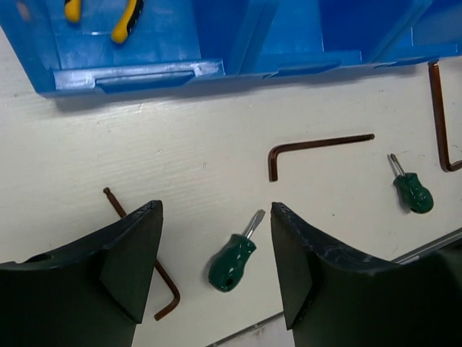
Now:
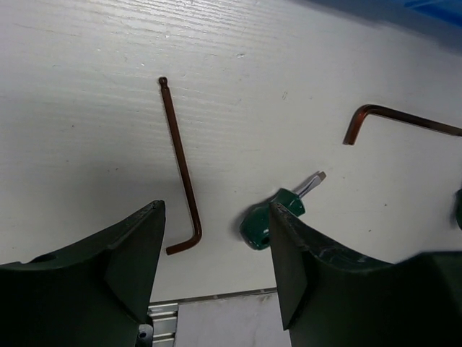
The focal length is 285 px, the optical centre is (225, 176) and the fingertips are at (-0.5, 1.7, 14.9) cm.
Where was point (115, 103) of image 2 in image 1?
[75, 218]
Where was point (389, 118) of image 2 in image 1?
[298, 150]
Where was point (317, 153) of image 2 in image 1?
[251, 197]
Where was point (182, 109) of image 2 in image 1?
[128, 204]
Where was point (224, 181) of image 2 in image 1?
[182, 245]
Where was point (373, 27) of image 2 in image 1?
[253, 94]
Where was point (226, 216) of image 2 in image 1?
[195, 273]
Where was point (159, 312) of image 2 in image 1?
out of view
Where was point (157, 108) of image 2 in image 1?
[109, 210]
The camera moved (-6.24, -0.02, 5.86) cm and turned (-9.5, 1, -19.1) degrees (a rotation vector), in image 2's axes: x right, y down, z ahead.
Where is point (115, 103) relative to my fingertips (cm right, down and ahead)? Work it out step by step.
Same point in image 1: (75, 218)
Lens distortion: small
Without the rotation = (75, 218) rotated by (9.5, -1, 19.1) degrees = (70, 119)
Shift in x = 70 - 115 = -45 px
Pixels from centre = 70 - 225 = -155 px
Depth = (focal length × move right - pixels from centre × move ahead) / shift = (285 × (-6.24) - (-155) × 5.86) / (-45) = (-1778.4 - (-908.3)) / (-45) = -870.1 / (-45) = 19.3 cm
Right of the camera = (x - centre x) × depth / focal length = (115 - 225) × 19.3 / 285 = -7.4 cm
Down from the camera = (y - centre y) × depth / focal length = (103 - 176) × 19.3 / 285 = -4.9 cm
From the fingertips = (right, down, depth) - fingertips = (-7.4, -4.9, 19.3) - (-0.5, 1.7, 14.9) = (-6.9, -6.6, 4.4) cm
Between the fingers? no
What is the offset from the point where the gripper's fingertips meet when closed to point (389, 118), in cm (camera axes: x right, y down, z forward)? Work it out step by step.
Same point in image 1: (298, 150)
Lens distortion: small
Without the rotation = (298, 150) rotated by (9.5, -1, 19.1) degrees = (307, 128)
Shift in x = 307 - 389 = -82 px
Pixels from centre = 307 - 225 = 82 px
Depth = (focal length × move right - pixels from centre × move ahead) / shift = (285 × (-6.24) - 82 × 5.86) / (-82) = (-1778.4 - 480.52) / (-82) = -2258.92 / (-82) = 27.5 cm
Right of the camera ≈ 16.0 cm
Down from the camera ≈ -5.6 cm
From the fingertips = (right, down, depth) - fingertips = (16.0, -5.6, 27.5) - (-0.5, 1.7, 14.9) = (16.5, -7.3, 12.6) cm
Between the fingers? no
